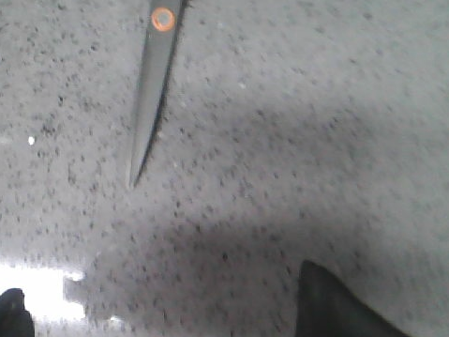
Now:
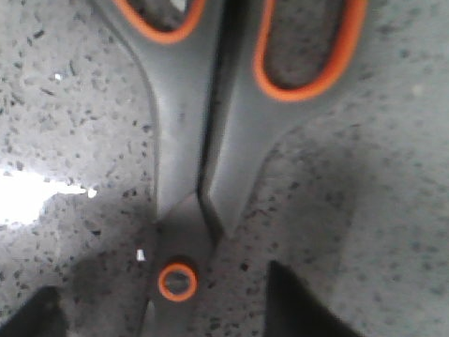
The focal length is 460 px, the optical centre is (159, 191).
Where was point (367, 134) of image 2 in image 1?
out of view
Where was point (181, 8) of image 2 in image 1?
out of view
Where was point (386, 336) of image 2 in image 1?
[294, 57]
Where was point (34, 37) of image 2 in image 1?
out of view
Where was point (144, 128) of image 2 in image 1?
out of view
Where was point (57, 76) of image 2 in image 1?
out of view
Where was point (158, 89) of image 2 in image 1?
out of view
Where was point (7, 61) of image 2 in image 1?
out of view
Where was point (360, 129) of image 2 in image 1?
out of view
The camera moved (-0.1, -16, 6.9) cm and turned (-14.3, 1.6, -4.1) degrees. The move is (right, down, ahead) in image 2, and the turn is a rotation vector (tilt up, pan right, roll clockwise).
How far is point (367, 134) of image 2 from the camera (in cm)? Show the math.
Match in image 1: out of view, so can't triangulate
Depth by eye ≈ 12.9 cm
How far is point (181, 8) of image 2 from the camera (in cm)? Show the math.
Match in image 1: out of view, so can't triangulate
Depth by eye ≈ 12.2 cm
